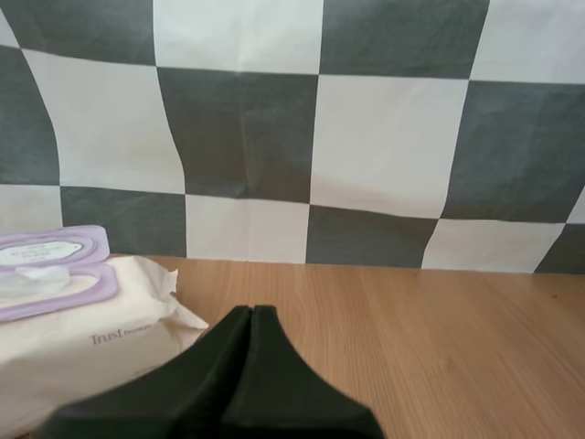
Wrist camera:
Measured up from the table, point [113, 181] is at 9.5 cm.
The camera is 24.7 cm above the table.
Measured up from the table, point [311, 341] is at 0.0 cm.
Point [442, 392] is 0.0 cm above the table.
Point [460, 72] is 24.9 cm above the table.
